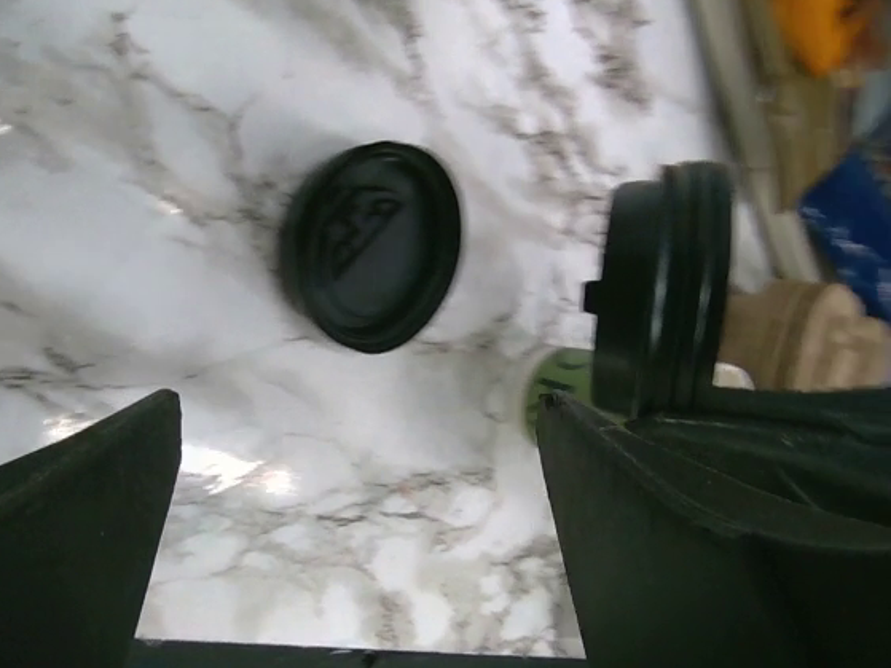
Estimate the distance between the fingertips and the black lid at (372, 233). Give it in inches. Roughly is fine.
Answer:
6 inches in a straight line.
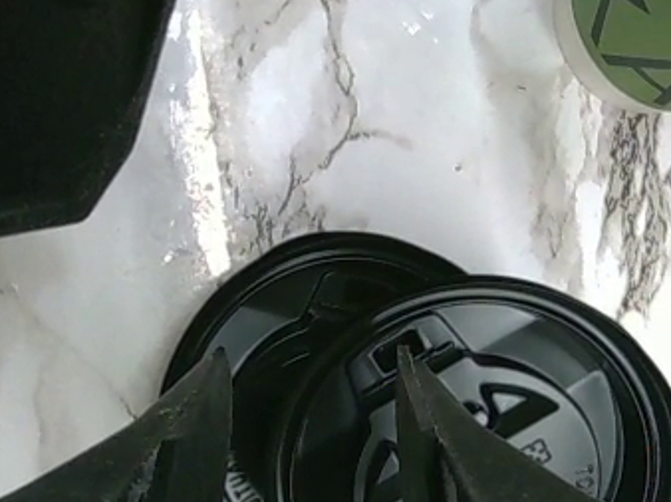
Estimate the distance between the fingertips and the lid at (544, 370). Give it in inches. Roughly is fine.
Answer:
2 inches in a straight line.
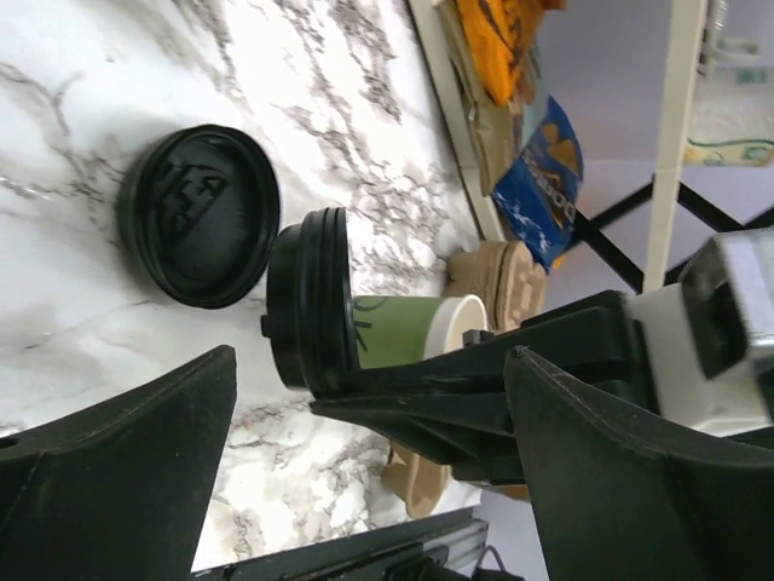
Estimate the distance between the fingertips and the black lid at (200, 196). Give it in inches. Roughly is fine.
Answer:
6 inches in a straight line.
